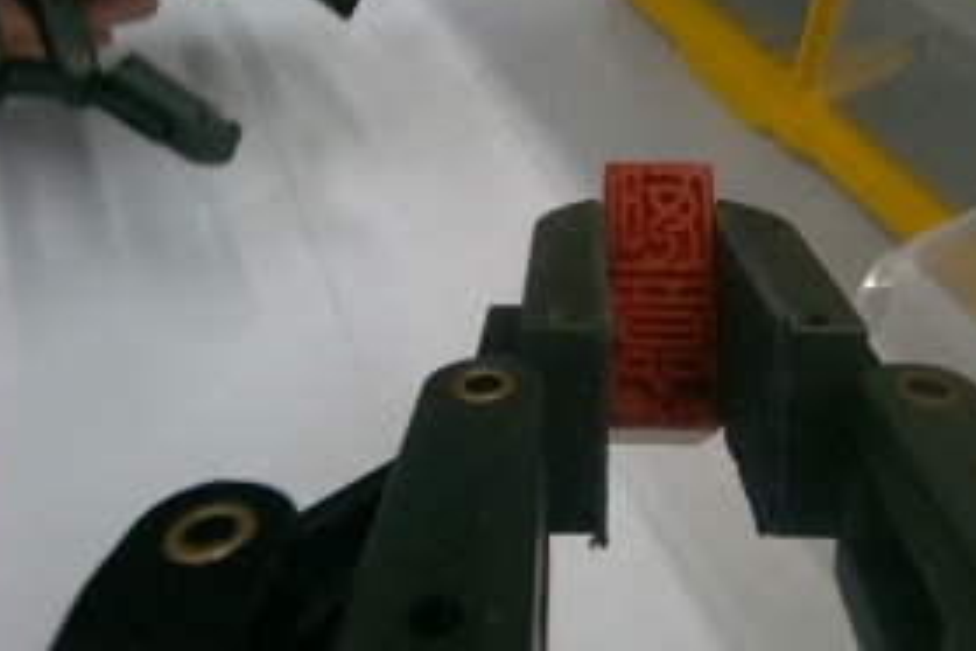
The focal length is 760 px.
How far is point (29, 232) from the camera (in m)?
0.278
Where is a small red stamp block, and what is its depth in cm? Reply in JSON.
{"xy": [659, 194], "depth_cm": 9.8}
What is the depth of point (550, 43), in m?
0.360
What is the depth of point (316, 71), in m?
0.344
